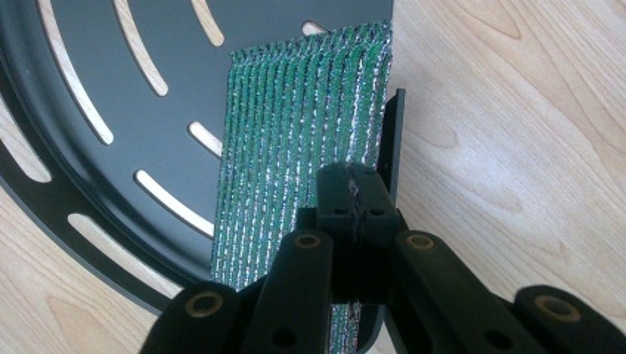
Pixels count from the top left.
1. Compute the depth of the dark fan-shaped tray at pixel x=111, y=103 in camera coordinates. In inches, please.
6.8
